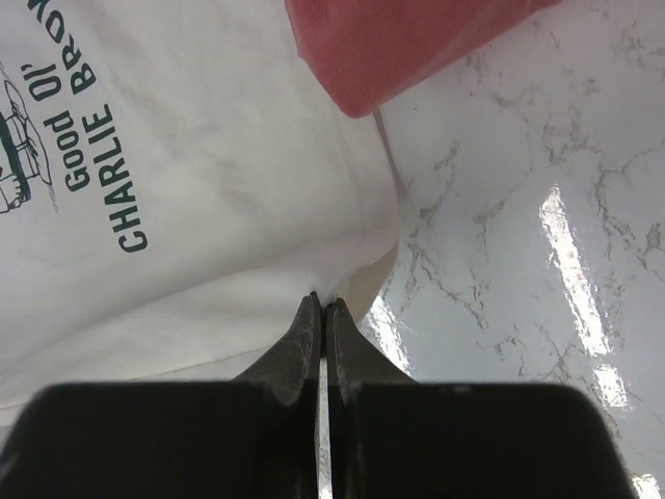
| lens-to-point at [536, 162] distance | 0.182 m |
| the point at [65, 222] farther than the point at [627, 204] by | 0.148 m |
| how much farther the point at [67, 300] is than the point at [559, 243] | 0.157 m |
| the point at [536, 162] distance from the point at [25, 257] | 0.401 m |
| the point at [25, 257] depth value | 0.352 m |
